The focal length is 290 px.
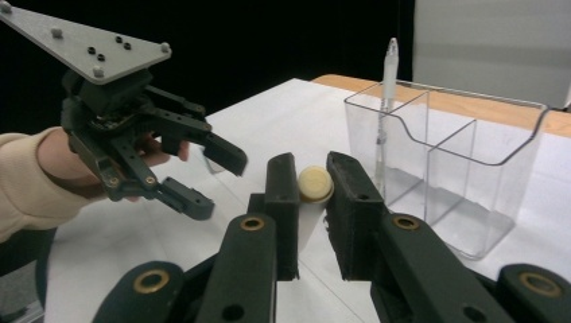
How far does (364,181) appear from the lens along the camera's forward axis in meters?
0.085

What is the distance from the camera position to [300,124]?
1.533 ft

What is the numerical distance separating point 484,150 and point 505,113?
1.33 inches

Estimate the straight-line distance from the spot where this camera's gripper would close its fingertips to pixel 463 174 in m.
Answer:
0.128

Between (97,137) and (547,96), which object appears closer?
(97,137)

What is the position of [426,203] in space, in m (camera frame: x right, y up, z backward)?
(0.110, -0.033, -0.227)

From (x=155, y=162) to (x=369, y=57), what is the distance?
1.381 m

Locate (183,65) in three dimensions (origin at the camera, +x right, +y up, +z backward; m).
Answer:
(-0.353, 0.335, -1.020)

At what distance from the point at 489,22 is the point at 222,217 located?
1.702m

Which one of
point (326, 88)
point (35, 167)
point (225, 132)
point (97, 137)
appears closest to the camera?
point (97, 137)

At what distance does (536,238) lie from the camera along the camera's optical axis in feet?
0.714

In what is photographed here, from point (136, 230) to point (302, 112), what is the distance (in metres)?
0.311

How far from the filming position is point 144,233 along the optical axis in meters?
0.321

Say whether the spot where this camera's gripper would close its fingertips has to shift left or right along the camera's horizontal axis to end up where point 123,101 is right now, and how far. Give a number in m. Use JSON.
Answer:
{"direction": "left", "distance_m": 0.130}

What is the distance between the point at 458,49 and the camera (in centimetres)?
158.9

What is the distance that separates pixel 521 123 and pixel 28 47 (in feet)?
3.423

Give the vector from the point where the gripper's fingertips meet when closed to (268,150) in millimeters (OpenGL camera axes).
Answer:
(-32, 22, -307)

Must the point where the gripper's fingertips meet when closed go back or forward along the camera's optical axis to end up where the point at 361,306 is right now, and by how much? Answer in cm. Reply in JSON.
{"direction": "forward", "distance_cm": 9.1}

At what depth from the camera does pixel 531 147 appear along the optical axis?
0.599 feet

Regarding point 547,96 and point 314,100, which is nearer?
point 314,100

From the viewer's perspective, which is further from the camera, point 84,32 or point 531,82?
point 531,82

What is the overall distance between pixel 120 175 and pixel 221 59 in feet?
3.223

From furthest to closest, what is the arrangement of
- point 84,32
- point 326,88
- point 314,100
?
1. point 326,88
2. point 314,100
3. point 84,32

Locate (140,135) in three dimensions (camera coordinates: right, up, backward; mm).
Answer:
(-120, 22, -243)

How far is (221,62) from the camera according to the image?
1.101m

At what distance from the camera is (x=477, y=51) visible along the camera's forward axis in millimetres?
1522

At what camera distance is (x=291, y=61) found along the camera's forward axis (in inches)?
51.10
